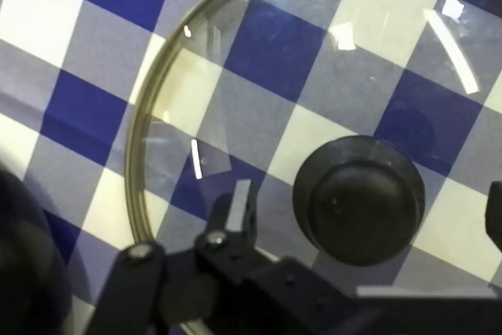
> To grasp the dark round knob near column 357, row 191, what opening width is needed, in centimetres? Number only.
5.5
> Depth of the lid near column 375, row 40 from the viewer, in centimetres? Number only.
21.6
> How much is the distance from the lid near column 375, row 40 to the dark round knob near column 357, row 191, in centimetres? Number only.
8.7
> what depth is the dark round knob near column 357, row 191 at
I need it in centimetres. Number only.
17.2
